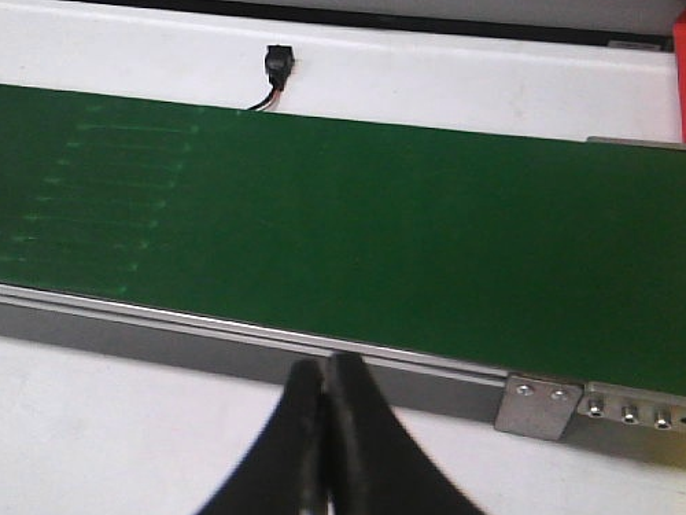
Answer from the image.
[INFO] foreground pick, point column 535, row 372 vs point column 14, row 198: point column 535, row 372
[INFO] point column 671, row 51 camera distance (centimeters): 53.3
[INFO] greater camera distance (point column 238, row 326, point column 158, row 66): point column 158, row 66
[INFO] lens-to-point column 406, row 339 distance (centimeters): 33.1
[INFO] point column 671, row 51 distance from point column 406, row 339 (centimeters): 36.3
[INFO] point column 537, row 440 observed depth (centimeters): 37.1
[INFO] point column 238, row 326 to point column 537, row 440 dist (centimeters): 17.0
